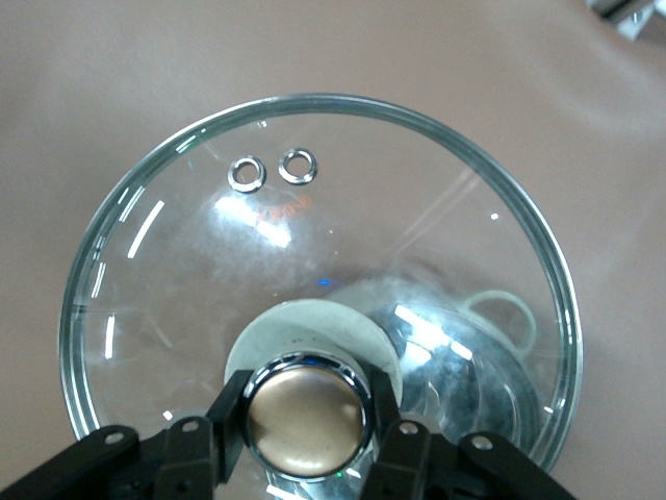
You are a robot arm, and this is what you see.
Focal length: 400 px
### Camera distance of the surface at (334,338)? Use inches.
Close to 6 in.

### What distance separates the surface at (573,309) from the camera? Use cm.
I'd estimate 16 cm.

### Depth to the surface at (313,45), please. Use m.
Approximately 0.43 m.

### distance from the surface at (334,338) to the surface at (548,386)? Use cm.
Roughly 10 cm in a straight line.

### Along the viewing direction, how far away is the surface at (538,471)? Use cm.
10 cm.

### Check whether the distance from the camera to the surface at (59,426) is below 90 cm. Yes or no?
yes

